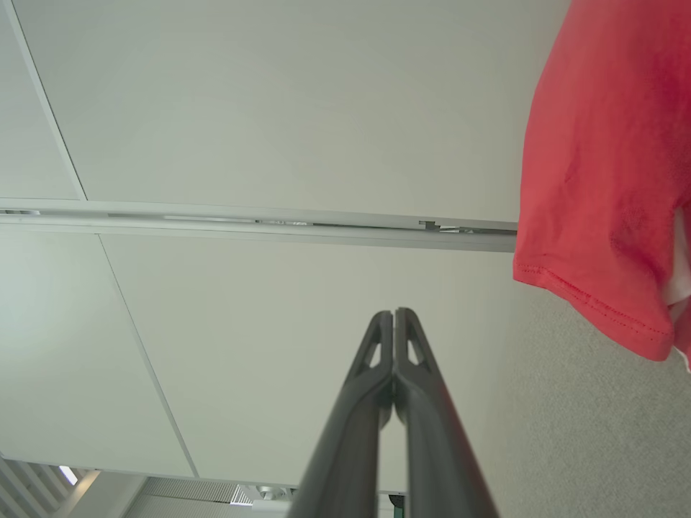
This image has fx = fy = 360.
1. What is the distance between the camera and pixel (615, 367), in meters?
0.213
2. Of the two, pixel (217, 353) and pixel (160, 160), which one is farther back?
pixel (217, 353)
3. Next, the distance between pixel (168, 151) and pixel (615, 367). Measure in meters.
0.545
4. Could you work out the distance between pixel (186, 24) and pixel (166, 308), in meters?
0.412
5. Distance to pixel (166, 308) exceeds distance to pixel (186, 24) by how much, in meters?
0.192
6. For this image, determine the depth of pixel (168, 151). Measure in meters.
0.503
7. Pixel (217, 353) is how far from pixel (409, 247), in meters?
0.389
